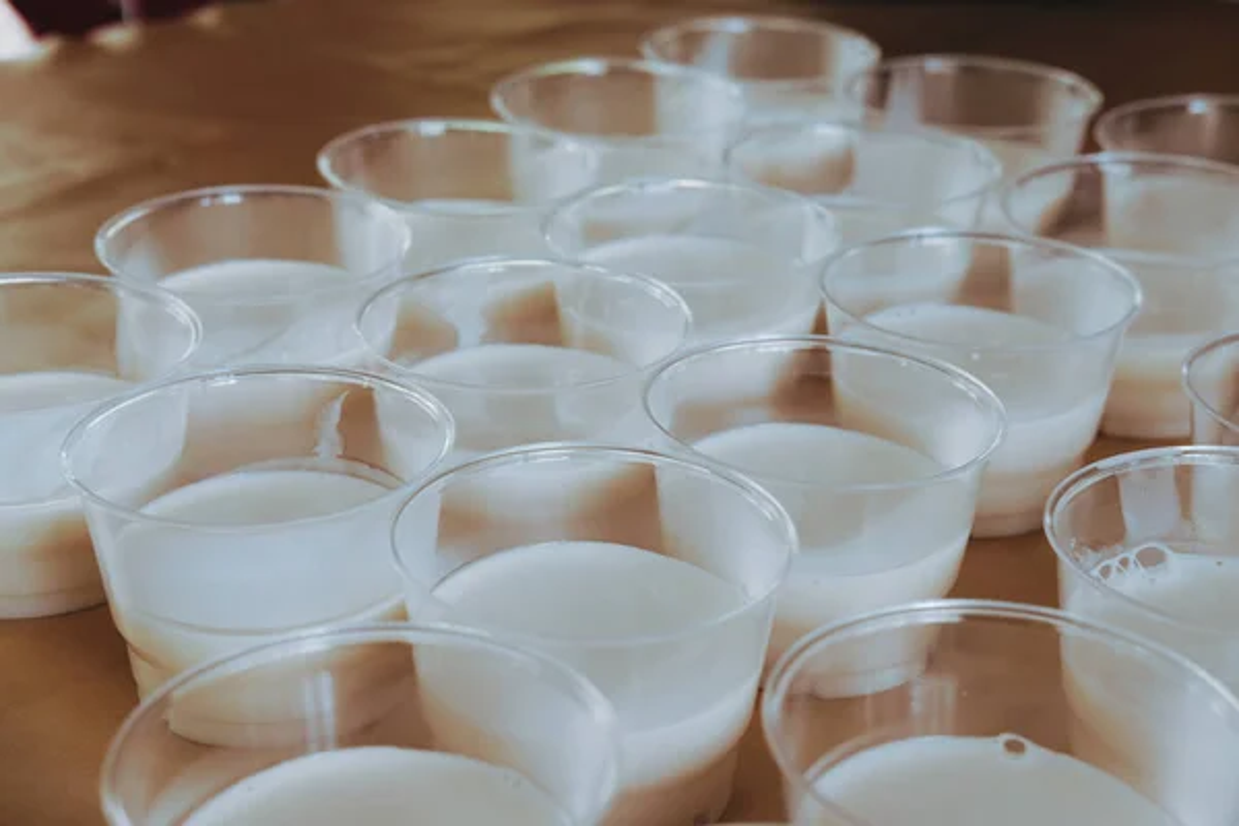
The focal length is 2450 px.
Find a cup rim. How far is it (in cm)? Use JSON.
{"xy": [618, 459], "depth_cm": 57.9}
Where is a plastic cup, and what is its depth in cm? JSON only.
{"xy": [250, 513], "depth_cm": 60.5}
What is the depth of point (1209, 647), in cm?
53.3
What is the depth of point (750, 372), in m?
0.65
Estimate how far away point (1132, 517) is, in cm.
59.9
